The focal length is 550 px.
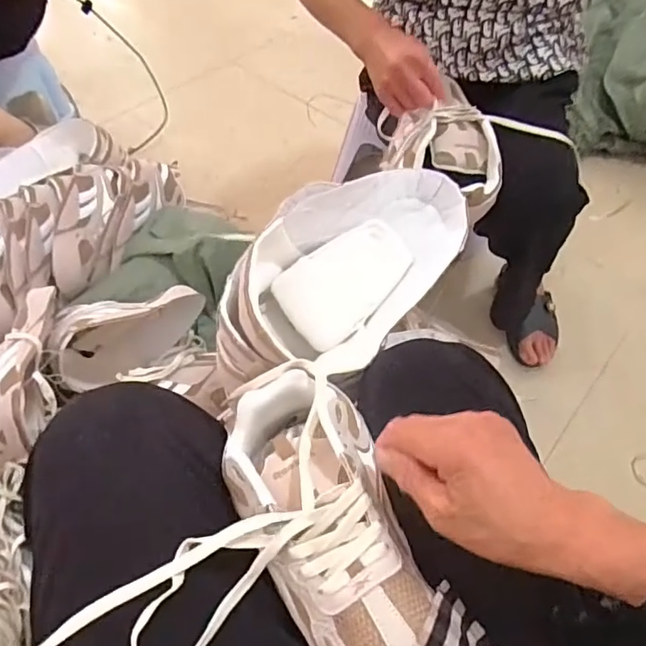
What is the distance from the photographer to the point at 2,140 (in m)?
1.092

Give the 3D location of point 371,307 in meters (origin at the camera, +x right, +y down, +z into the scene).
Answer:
(0.047, -0.015, 0.530)

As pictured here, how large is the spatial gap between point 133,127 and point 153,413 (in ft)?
3.976

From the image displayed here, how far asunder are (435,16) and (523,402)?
630 millimetres

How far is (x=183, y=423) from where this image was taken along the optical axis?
0.416 metres

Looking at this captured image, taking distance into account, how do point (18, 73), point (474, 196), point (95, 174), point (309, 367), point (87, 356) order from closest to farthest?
1. point (309, 367)
2. point (474, 196)
3. point (87, 356)
4. point (95, 174)
5. point (18, 73)

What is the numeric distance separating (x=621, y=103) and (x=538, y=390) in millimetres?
845

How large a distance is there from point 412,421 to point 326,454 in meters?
0.086

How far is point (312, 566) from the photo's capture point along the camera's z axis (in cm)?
33.6

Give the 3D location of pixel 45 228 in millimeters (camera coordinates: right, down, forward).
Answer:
(-455, -156, 897)

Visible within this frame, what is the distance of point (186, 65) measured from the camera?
143.1cm

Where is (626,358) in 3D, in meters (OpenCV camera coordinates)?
(0.555, 0.066, 1.000)

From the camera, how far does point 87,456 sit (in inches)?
14.27

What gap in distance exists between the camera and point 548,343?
3.197 ft

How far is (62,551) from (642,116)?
1494 millimetres

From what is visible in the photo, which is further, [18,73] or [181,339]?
[18,73]

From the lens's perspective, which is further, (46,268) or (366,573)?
(46,268)

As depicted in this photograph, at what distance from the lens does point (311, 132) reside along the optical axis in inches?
53.41

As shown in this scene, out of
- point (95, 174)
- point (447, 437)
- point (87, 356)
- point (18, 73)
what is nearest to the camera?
point (447, 437)

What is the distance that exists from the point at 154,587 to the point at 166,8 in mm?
2032

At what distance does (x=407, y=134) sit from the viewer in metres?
0.711

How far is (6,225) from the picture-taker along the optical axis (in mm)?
867

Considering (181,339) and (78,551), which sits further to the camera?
(181,339)
